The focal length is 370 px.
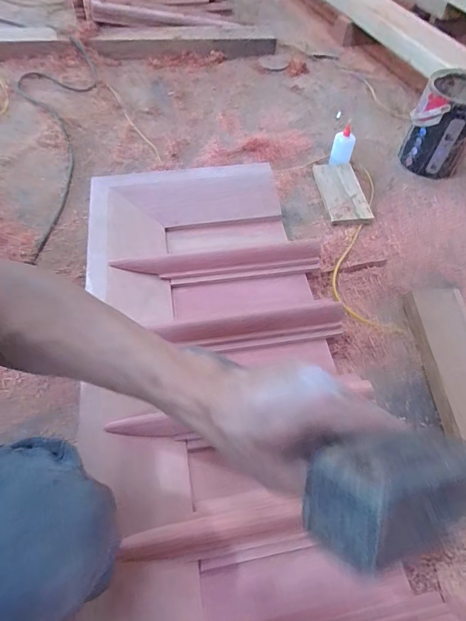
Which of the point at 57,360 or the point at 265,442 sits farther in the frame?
the point at 57,360

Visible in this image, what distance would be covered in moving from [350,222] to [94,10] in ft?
3.803

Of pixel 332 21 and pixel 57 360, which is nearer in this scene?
pixel 57 360

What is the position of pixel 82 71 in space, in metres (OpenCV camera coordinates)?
(-0.489, -0.781, 1.252)

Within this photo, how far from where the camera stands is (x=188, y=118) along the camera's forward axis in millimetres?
1192

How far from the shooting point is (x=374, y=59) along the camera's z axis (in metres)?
1.489

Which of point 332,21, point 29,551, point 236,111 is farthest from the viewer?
point 332,21

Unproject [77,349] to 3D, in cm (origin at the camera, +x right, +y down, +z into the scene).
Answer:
(-11.4, 2.9, 27.9)

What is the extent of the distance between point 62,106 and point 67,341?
113.8cm

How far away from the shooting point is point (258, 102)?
121.9 centimetres

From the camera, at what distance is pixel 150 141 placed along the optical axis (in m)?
1.078

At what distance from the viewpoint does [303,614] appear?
1.392 feet

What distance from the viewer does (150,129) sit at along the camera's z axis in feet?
3.665

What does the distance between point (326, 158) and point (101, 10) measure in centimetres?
94.7

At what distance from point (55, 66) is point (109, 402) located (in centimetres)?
124.8

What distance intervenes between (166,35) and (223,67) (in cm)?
22.8

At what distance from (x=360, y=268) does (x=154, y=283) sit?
440 mm

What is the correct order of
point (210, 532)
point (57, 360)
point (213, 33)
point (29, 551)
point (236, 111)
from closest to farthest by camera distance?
point (29, 551)
point (57, 360)
point (210, 532)
point (236, 111)
point (213, 33)

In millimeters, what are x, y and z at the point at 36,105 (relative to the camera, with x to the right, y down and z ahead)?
(-582, -611, 1143)

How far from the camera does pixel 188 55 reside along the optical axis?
4.591 ft

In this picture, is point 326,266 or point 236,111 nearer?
point 326,266

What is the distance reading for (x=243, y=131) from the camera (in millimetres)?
1111

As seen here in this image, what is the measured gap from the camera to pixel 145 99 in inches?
50.44
